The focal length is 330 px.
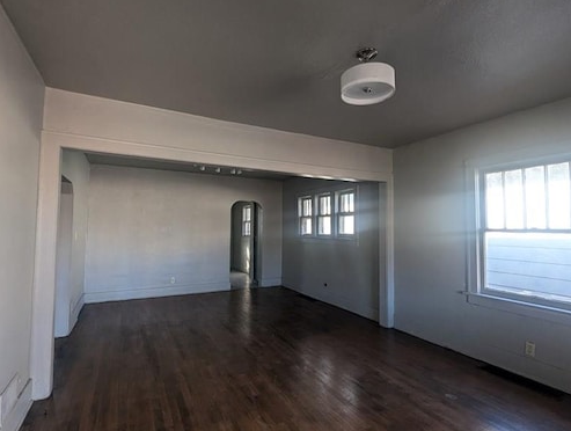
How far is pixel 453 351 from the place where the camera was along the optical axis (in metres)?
3.84

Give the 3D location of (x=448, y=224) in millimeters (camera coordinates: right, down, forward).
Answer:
(1969, 102, 3958)

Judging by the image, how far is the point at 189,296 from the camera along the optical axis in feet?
21.7

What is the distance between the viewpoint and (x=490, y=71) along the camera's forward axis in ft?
7.88

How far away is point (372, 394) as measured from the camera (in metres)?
2.88

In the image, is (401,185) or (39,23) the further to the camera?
(401,185)

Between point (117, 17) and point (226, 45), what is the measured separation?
623 millimetres

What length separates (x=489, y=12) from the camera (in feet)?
5.72

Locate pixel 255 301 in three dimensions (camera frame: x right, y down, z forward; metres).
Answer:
(-0.56, 1.61, 6.29)

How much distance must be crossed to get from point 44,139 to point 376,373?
3.68 metres

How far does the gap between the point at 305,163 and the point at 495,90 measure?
6.80 ft

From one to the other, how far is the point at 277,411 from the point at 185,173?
5.21m

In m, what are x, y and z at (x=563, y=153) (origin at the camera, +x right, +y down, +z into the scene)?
(2.48, -0.55, 2.89)

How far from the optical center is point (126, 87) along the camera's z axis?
2811mm

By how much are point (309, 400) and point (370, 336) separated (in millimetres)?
1878

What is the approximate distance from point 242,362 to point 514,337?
9.04 feet

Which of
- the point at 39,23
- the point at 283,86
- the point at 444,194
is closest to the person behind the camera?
the point at 39,23

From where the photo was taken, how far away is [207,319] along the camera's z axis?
511 cm

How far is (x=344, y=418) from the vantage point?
2.51 m

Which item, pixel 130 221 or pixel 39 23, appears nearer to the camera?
pixel 39 23

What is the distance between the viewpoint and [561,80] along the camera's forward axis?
2.52 metres

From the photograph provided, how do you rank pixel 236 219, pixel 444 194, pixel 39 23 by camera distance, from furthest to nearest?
pixel 236 219 → pixel 444 194 → pixel 39 23

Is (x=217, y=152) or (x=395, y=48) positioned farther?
(x=217, y=152)
